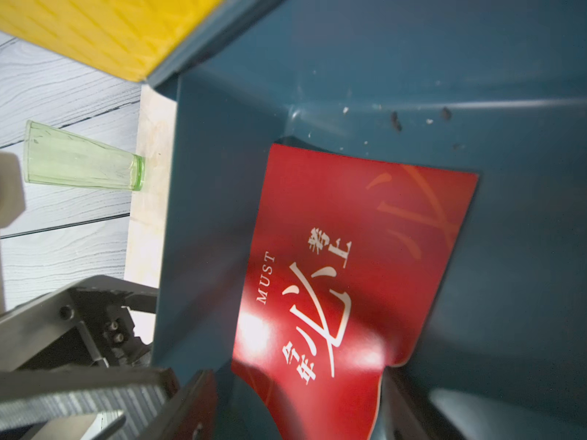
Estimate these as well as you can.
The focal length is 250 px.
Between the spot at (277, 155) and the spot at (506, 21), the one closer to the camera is the spot at (506, 21).
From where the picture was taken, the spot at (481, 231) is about 7 cm away.
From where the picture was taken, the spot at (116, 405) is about 7 cm away.
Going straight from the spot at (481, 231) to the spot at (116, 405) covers 11 cm.
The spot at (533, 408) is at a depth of 6 cm.
